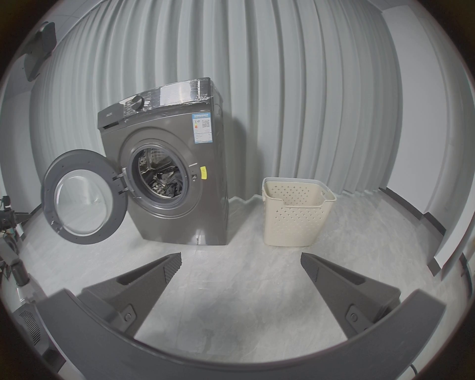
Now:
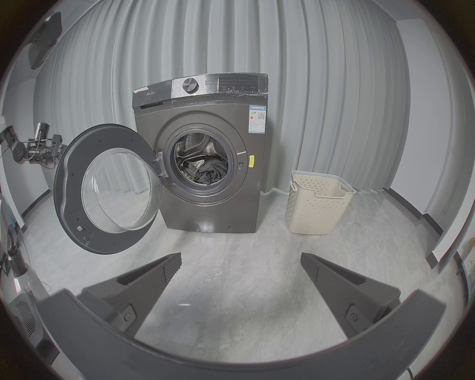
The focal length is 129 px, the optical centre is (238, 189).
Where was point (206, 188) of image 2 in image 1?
[169, 200]
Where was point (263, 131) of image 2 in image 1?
[210, 140]
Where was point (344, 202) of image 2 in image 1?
[323, 211]
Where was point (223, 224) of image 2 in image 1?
[192, 236]
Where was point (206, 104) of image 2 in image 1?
[153, 119]
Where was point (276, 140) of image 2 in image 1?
[252, 145]
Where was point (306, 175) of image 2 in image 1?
[282, 182]
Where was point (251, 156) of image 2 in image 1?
[203, 167]
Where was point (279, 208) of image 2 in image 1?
[258, 217]
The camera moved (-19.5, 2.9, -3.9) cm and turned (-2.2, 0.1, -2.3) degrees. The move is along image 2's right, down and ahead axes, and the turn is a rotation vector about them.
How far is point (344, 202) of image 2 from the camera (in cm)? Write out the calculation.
Match in image 1: (323, 211)
Lens distortion: too large to triangulate
Depth by eye ≈ 62.1 cm
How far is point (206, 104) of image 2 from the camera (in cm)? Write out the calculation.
Match in image 1: (153, 119)
Lens distortion: too large to triangulate
Depth by eye ≈ 43.2 cm
